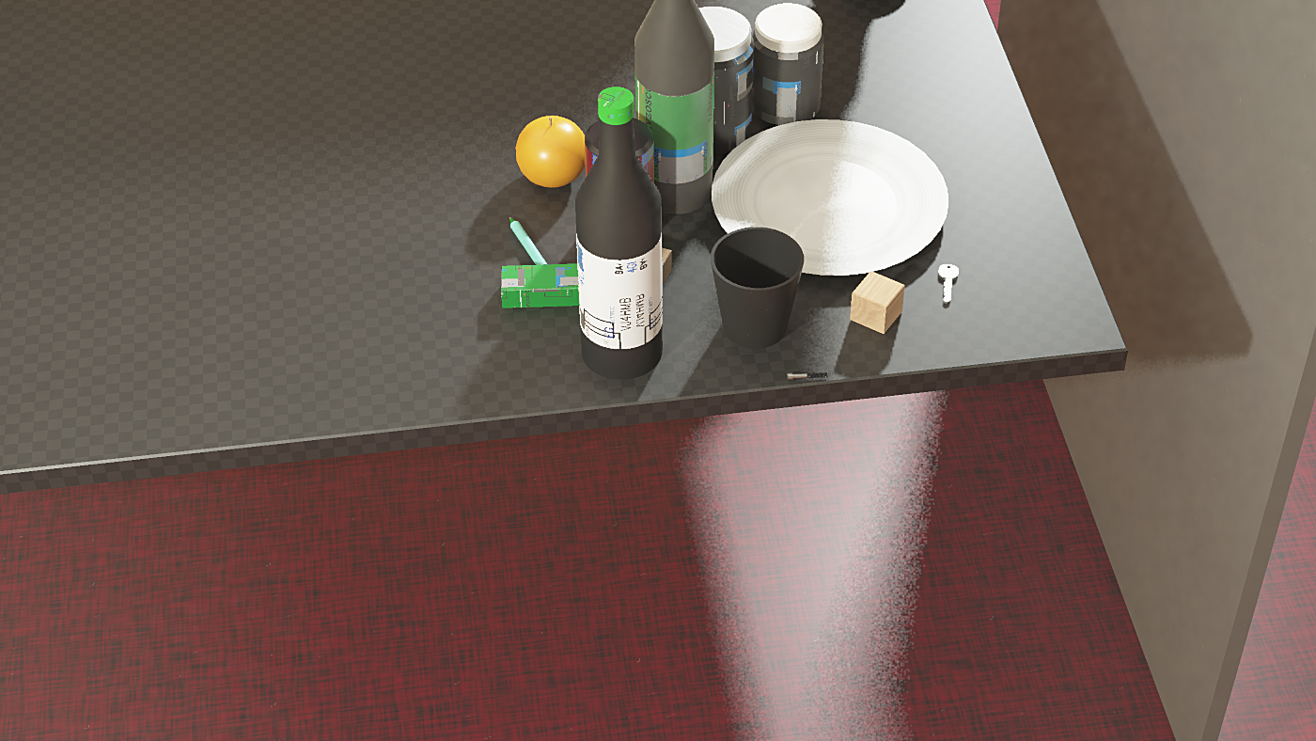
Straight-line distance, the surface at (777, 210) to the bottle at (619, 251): 32 cm.
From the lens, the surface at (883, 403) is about 310 cm away.
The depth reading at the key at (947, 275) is 221 cm.
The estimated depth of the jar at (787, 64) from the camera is 231 cm.
